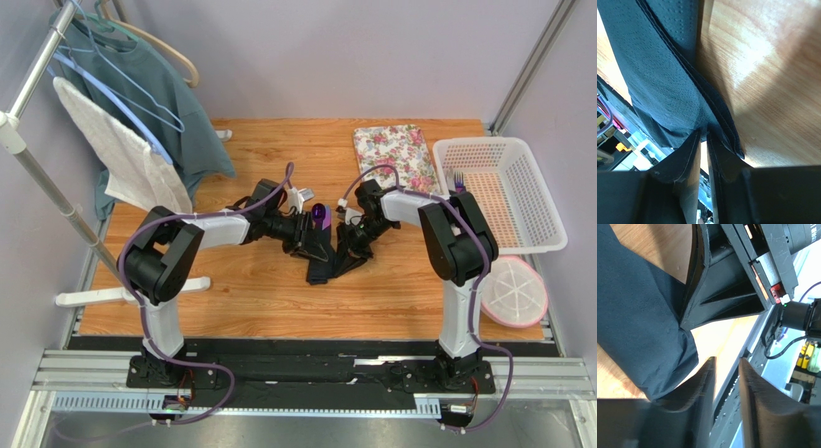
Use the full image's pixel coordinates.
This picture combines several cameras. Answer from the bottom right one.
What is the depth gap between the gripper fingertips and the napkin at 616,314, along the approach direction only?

about 1.9 centimetres

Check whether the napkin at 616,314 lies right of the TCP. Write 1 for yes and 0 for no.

0

